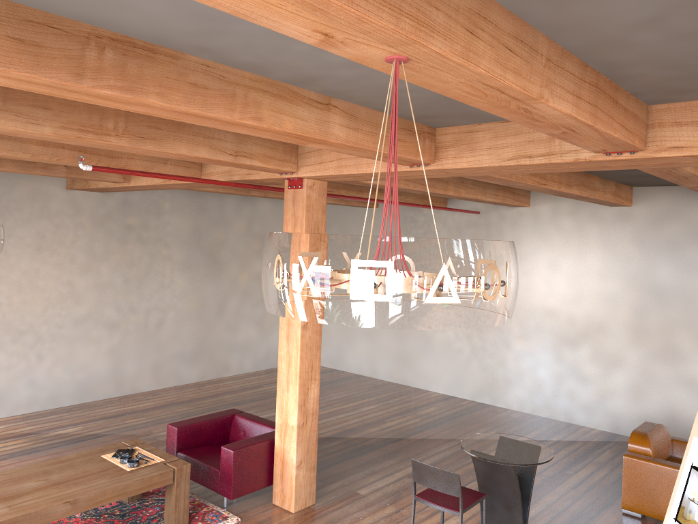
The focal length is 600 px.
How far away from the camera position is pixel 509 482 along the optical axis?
15.2ft

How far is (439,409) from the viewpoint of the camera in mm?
9163

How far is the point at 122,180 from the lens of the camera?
7319 millimetres

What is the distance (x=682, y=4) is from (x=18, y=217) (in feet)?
26.9

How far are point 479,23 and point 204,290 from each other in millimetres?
8981

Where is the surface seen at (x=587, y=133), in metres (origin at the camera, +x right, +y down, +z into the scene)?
(1.22, -0.51, 3.08)

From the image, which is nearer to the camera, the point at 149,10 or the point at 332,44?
the point at 332,44

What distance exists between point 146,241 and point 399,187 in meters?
4.72

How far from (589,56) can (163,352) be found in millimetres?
8618

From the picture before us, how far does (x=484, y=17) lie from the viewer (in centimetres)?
205

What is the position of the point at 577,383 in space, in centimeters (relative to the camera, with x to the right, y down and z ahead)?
(328, 215, 867)

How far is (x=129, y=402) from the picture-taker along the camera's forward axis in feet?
29.3

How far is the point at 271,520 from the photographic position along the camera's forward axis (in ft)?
17.7

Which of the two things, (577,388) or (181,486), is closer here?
(181,486)

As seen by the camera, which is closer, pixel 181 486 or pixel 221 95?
pixel 221 95

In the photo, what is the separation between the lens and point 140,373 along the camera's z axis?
948cm

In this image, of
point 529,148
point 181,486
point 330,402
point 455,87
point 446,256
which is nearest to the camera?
point 446,256

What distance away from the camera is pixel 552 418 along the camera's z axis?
890 centimetres

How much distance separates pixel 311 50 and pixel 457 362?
26.4ft

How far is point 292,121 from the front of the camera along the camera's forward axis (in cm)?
340

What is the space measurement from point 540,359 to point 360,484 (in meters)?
3.98

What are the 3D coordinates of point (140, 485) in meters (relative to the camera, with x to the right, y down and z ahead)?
(-1.67, 2.02, 4.85)

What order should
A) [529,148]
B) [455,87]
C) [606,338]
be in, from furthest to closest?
1. [606,338]
2. [529,148]
3. [455,87]
